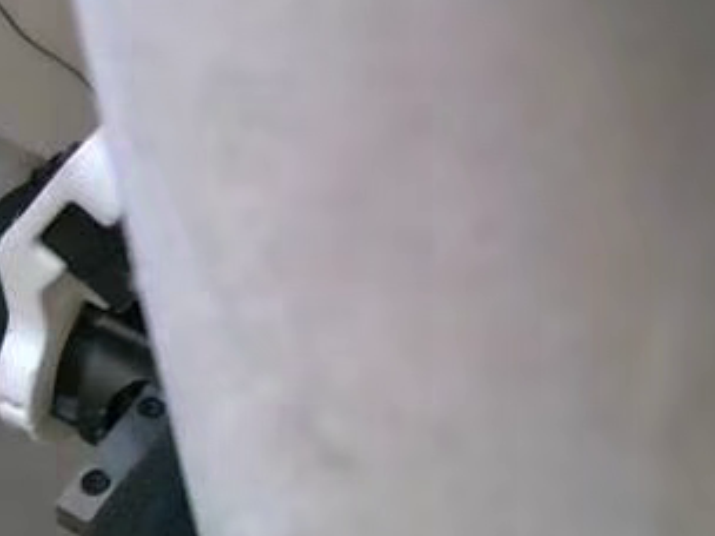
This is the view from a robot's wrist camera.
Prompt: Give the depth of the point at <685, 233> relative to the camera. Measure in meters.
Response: ~0.045 meters

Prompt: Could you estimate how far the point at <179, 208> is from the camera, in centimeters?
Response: ~5.4 centimeters

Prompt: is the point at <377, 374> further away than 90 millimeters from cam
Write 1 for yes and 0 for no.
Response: 0

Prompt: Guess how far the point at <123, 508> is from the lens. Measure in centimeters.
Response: ~7.3 centimeters

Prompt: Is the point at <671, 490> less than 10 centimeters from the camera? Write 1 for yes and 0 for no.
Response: 1

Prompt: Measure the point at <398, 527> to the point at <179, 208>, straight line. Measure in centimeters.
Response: ~2.2 centimeters

